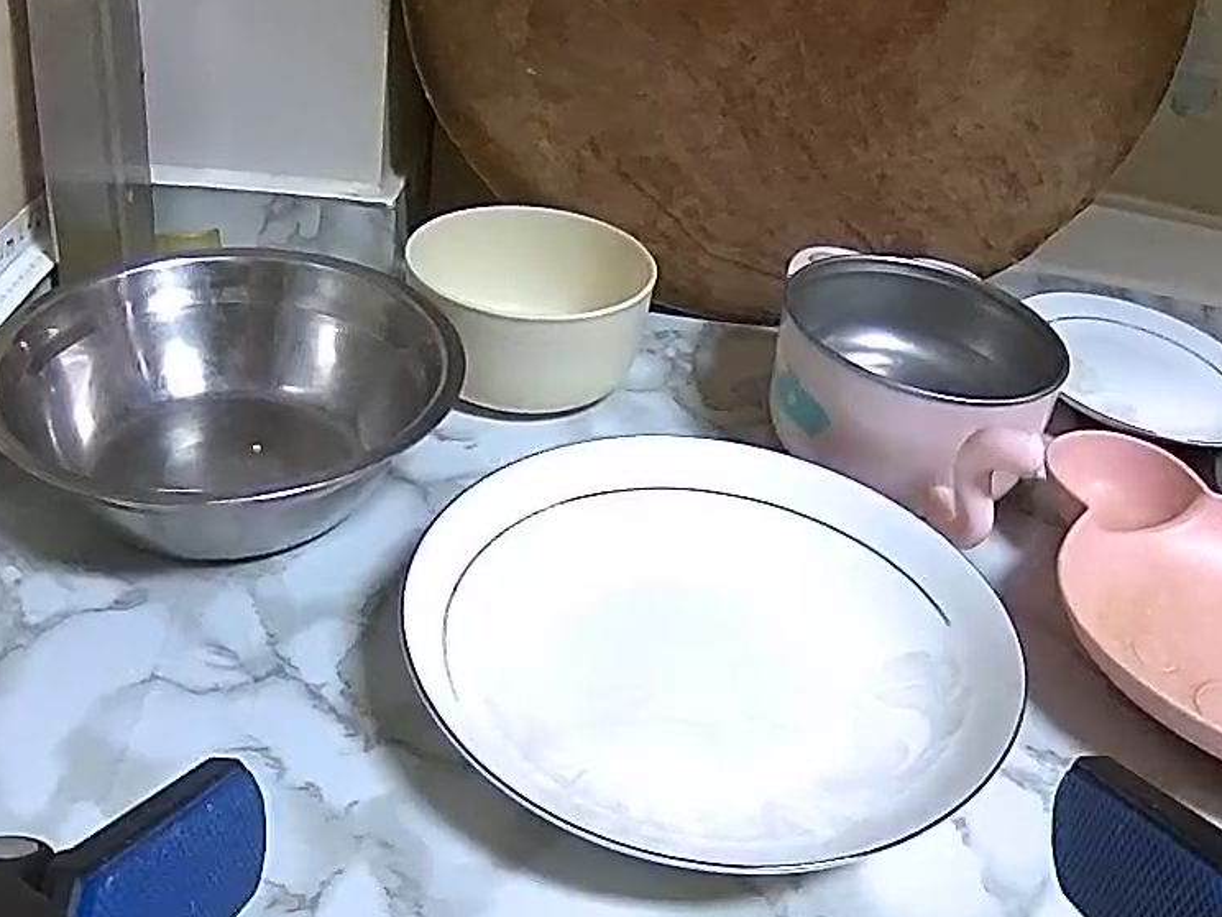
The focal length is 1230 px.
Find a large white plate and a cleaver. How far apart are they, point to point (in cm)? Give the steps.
Large white plate: pixel (710, 654), depth ≈ 41.2 cm
Cleaver: pixel (86, 71), depth ≈ 47.4 cm
Offset across the image ≈ 35.5 cm
Depth offset = 47.4 - 41.2 = 6.2 cm
Straight-line distance = √(offset across the image² + depth offset²) = √(35.5² + 6.2²) = 36.0 cm
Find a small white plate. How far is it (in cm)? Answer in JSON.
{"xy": [1162, 367], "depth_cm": 64.2}
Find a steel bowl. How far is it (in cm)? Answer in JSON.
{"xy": [217, 400], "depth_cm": 50.0}
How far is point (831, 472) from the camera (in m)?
0.470
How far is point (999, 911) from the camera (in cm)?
34.7
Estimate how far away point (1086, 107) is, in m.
0.569
